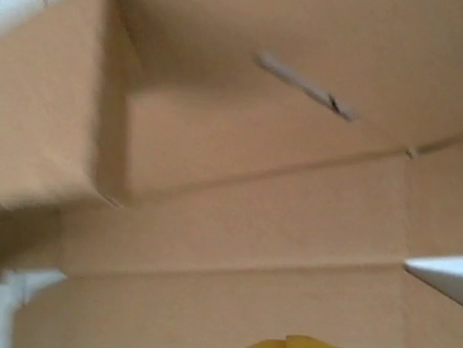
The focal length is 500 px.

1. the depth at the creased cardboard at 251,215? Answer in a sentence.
The z-distance from the camera to the creased cardboard at 251,215 is 27.4 centimeters.
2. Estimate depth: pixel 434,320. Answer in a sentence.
Looking through the camera, pixel 434,320 is about 20.0 centimeters away.
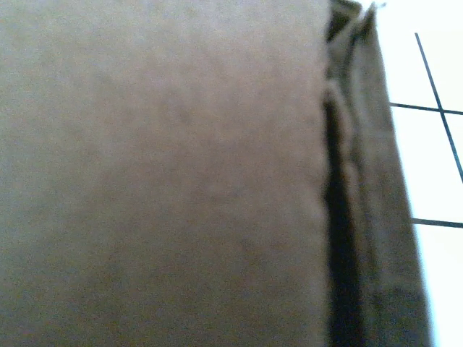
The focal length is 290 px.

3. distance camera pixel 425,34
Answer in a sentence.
The picture puts pixel 425,34 at a depth of 28.1 centimeters.
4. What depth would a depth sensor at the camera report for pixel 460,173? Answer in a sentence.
From where the picture was taken, pixel 460,173 is about 21.2 centimeters away.
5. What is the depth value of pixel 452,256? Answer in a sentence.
The camera is separated from pixel 452,256 by 18.3 centimeters.
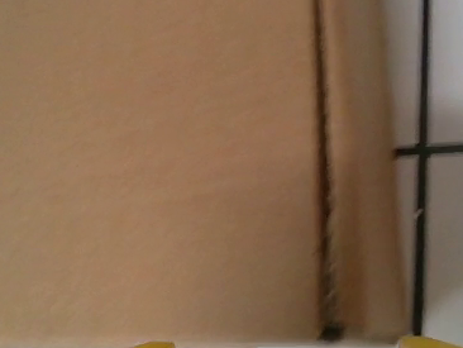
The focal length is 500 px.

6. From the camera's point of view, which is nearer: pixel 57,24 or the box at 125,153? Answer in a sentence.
Between the box at 125,153 and pixel 57,24, the nearer to the camera turns out to be the box at 125,153.
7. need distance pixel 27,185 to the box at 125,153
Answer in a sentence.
The vector from pixel 27,185 to the box at 125,153 has a length of 5.0 centimeters.
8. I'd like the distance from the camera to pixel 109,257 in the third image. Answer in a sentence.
The distance from the camera to pixel 109,257 in the third image is 16.1 centimeters.
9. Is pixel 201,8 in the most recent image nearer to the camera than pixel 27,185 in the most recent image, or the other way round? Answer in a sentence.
Between pixel 27,185 in the most recent image and pixel 201,8 in the most recent image, the lens is nearest to pixel 201,8 in the most recent image.
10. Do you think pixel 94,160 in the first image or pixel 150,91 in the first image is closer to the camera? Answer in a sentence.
Of pixel 94,160 in the first image and pixel 150,91 in the first image, nearest the camera position is pixel 94,160 in the first image.
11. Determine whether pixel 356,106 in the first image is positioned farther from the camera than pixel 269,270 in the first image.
No
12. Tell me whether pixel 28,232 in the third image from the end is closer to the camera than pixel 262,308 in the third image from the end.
No
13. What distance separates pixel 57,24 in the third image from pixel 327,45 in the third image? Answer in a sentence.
The actual distance between pixel 57,24 in the third image and pixel 327,45 in the third image is close to 12.8 centimeters.
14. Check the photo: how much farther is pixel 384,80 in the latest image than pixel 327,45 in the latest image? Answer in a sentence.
The depth of pixel 384,80 in the latest image exceeds that of pixel 327,45 in the latest image by 3.8 centimeters.
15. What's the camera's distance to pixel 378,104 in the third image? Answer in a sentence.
The camera sees pixel 378,104 in the third image at a depth of 16.3 centimeters.
